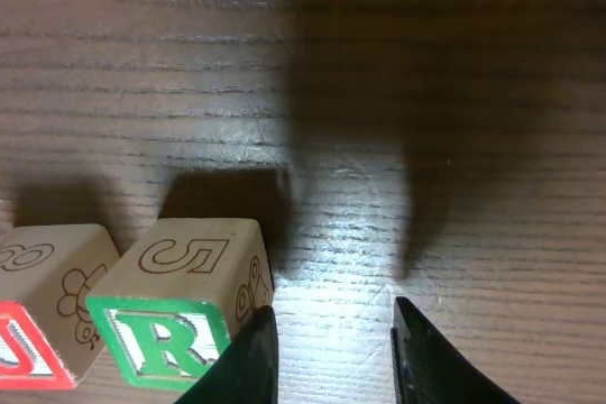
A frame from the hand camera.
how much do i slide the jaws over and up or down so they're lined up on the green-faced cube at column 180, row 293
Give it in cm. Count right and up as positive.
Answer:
[-3.0, 2.2]
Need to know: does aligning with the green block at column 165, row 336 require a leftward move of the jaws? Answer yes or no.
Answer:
yes
